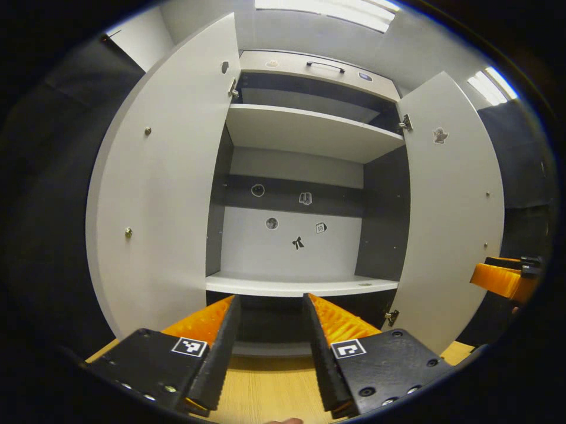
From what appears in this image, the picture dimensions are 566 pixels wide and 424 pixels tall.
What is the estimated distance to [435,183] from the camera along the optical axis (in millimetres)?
272

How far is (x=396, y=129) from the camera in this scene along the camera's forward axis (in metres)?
0.391

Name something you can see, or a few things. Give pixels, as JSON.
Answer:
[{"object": "dark bar handle", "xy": [324, 66]}, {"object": "light wooden floor", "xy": [269, 388]}]

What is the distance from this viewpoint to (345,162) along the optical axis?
597 mm

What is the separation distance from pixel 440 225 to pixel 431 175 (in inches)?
4.46

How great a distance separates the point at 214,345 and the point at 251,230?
507 mm

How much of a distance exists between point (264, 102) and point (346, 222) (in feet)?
1.682

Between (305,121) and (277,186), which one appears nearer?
(305,121)

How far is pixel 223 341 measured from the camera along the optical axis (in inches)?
2.93

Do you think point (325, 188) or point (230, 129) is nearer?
point (230, 129)

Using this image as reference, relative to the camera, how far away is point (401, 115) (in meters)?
0.348

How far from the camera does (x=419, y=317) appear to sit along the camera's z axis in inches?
9.65

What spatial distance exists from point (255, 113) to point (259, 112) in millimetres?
10

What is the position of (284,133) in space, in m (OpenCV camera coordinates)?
(0.005, -0.237, 0.461)

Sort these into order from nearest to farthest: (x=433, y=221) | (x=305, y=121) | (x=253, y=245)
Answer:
1. (x=433, y=221)
2. (x=305, y=121)
3. (x=253, y=245)

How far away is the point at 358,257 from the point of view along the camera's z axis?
1.940 feet

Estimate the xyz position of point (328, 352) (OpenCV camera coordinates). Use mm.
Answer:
(21, 72, 61)

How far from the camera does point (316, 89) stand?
0.408 metres
